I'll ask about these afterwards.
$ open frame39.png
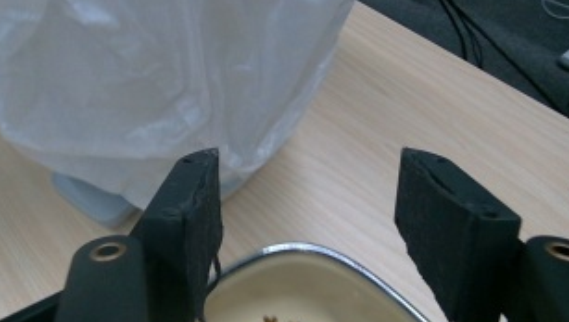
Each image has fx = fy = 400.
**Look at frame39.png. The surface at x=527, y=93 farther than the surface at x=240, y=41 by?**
114.9 cm

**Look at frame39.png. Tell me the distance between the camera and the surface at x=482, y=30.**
154.6 cm

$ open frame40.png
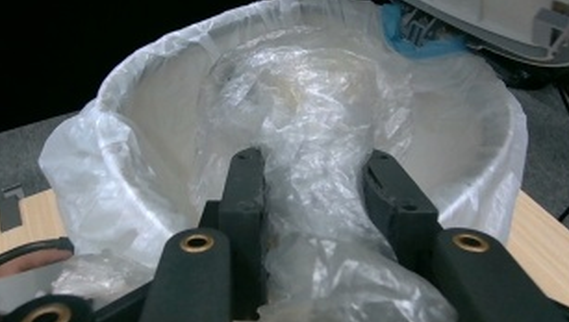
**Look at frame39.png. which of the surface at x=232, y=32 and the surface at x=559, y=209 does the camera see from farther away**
the surface at x=559, y=209

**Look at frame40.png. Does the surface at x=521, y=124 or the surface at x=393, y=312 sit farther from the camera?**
the surface at x=521, y=124

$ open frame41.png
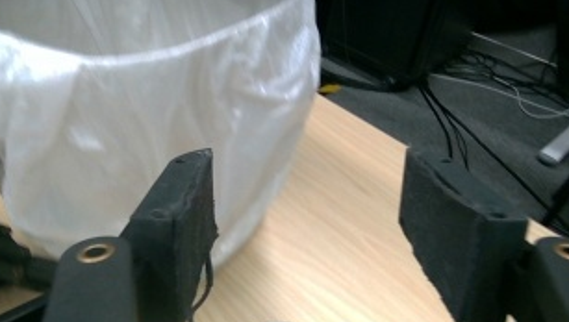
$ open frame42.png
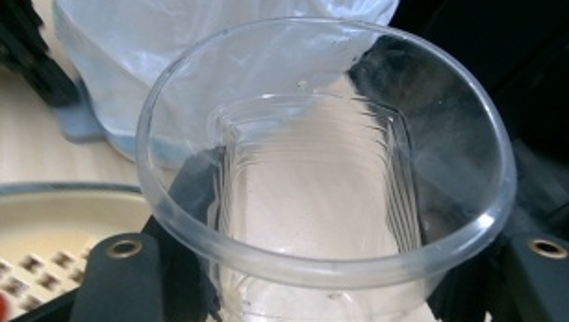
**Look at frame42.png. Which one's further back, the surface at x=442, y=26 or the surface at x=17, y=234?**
the surface at x=442, y=26

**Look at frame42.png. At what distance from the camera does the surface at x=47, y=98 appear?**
32.9 cm

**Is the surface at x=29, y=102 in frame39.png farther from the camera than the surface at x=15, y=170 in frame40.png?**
no

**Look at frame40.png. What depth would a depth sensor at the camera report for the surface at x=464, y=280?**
6.3 cm

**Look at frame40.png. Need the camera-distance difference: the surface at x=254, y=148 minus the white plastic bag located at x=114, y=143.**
-7.6 cm

